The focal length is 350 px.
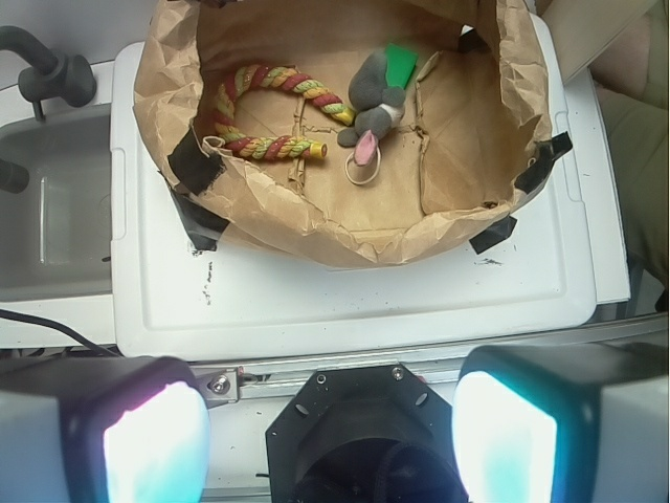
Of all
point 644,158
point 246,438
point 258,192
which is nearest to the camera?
point 258,192

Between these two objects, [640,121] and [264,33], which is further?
[640,121]

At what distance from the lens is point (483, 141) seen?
290mm

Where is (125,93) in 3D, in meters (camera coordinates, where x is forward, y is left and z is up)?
(0.308, 0.180, 0.151)

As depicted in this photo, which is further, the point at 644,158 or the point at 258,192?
the point at 644,158

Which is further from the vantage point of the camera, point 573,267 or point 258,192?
point 573,267

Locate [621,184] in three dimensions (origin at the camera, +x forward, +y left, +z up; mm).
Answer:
(412, -391, 92)

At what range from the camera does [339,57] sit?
300 mm

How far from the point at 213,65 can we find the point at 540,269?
1.091ft

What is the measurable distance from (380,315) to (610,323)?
20.5 cm

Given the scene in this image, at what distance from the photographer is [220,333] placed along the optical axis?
0.285m

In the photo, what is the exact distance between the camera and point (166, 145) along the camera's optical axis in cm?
18.1

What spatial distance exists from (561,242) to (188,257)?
32.0 centimetres

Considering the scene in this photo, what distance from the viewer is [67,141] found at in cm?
33.8

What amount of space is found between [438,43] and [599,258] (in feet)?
0.778

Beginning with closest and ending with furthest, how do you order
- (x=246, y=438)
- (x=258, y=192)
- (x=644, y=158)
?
(x=258, y=192) < (x=246, y=438) < (x=644, y=158)

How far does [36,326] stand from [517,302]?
0.423 meters

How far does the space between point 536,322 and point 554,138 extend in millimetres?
170

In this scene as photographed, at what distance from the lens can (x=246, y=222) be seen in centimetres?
18.4

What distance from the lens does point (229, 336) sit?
284 millimetres

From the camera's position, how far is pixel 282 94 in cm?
30.0

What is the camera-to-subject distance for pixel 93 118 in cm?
31.9

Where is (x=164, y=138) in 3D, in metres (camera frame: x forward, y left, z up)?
(0.181, 0.082, 0.063)
